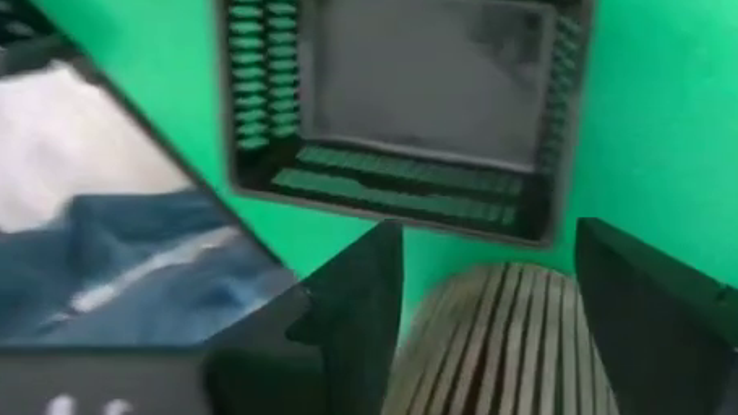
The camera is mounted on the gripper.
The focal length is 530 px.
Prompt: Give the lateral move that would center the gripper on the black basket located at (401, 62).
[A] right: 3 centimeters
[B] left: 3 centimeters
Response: B

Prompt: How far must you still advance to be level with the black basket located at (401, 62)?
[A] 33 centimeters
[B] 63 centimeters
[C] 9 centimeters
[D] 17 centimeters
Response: D

